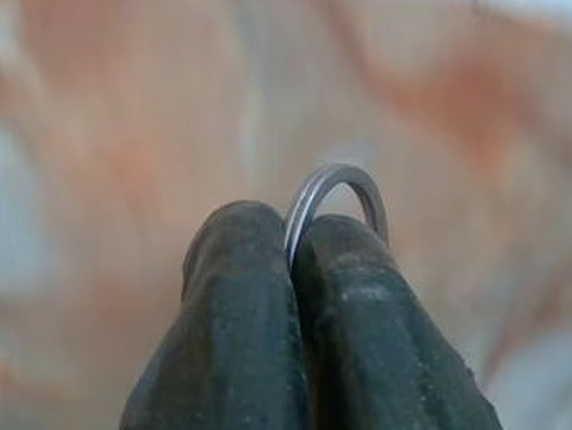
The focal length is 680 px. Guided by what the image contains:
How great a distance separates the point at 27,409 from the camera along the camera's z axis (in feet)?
0.50

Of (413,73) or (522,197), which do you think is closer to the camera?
(413,73)

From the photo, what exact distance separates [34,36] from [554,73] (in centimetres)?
11.2

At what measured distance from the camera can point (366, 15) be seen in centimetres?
13.7

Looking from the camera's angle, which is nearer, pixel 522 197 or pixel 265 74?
pixel 265 74

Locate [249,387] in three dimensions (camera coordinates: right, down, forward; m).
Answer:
(-0.003, 0.015, 0.060)

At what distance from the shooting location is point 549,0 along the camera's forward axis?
147mm

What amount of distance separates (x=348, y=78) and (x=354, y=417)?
0.09m

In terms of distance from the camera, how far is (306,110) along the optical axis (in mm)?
141

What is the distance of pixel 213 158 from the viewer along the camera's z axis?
139 mm

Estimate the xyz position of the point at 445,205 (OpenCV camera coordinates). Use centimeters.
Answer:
(3.7, -0.2, 16.4)

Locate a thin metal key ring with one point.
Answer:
[334, 192]

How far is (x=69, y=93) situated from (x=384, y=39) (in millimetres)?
64

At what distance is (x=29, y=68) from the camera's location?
12.2cm

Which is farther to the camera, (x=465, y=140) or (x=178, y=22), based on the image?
(x=465, y=140)

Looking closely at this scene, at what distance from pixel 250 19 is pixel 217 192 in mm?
36

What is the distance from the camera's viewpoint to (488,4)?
0.471 feet

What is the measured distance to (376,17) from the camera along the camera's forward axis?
13.8cm
